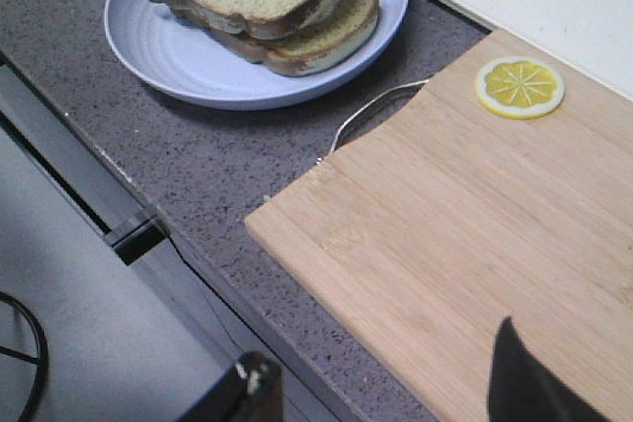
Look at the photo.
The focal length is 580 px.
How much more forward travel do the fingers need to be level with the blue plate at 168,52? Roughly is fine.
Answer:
approx. 37 cm
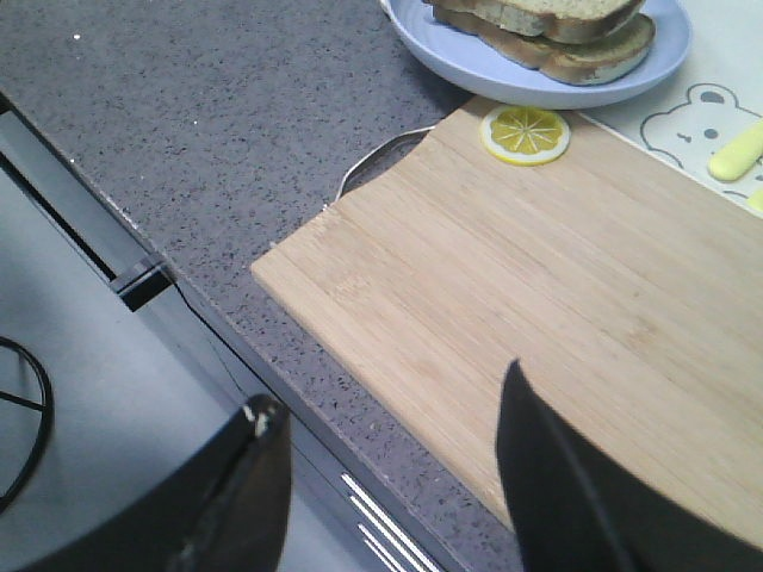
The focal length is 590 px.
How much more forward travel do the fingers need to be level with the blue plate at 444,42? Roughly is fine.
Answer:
approx. 38 cm
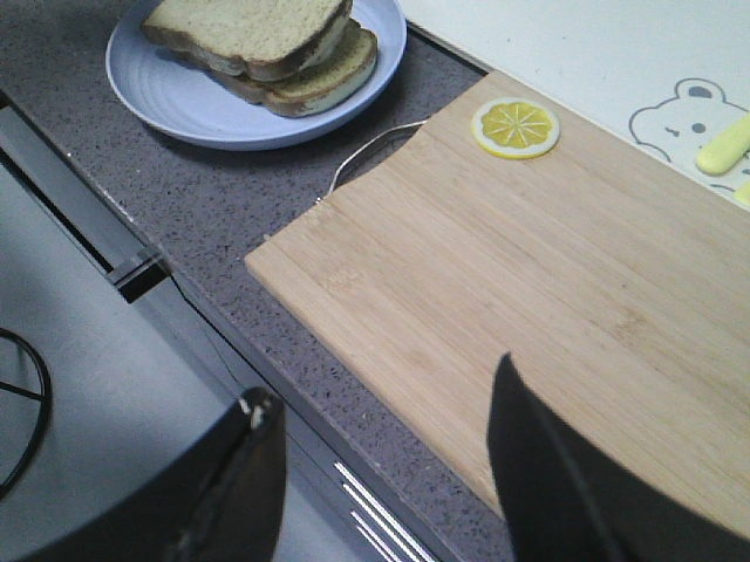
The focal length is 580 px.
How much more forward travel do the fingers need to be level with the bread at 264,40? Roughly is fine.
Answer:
approx. 33 cm
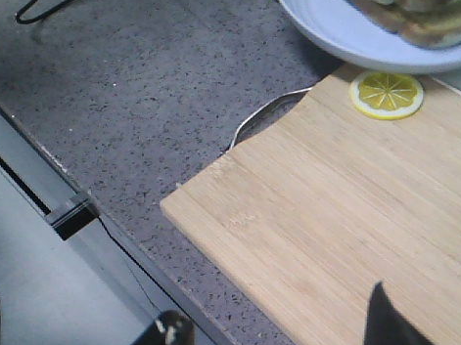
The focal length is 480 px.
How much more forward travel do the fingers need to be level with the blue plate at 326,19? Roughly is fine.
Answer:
approx. 38 cm
